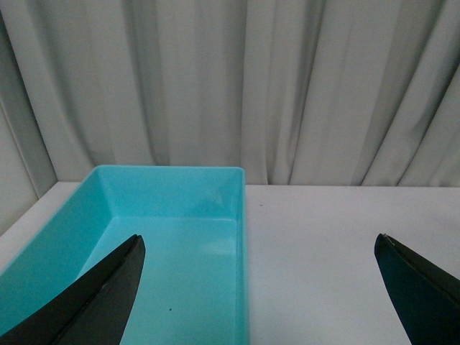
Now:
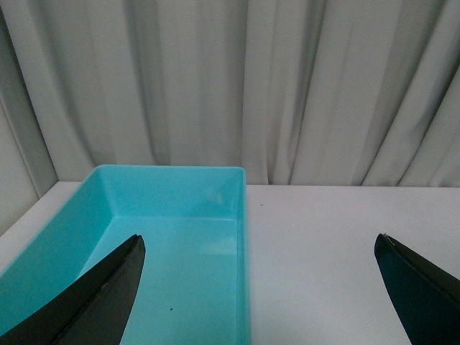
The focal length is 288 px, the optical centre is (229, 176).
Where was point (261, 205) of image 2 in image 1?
[261, 205]
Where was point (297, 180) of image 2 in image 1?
[297, 180]
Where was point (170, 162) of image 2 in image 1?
[170, 163]
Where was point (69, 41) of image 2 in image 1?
[68, 41]
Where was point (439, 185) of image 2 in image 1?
[439, 184]
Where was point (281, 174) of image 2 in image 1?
[280, 174]
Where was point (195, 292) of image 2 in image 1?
[194, 293]
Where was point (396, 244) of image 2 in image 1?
on the gripper
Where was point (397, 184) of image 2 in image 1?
[397, 184]
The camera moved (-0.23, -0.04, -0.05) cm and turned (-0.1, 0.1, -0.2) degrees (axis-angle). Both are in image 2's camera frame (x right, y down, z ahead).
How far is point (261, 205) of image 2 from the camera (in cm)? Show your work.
Match in image 1: (261, 205)
Lens distortion: small
Corrected for the turn = (261, 205) rotated by (0.1, -0.1, 0.2) degrees = (260, 205)
Parallax in x = 260 - 261 = -1 px, too small to triangulate
Depth by eye: about 54.4 cm
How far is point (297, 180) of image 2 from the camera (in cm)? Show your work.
Match in image 1: (297, 180)
Lens distortion: small
Corrected for the turn = (297, 180) rotated by (0.1, -0.1, 0.2) degrees = (296, 180)
Parallax in x = 296 - 297 = -1 px, too small to triangulate
Depth by eye: about 59.8 cm
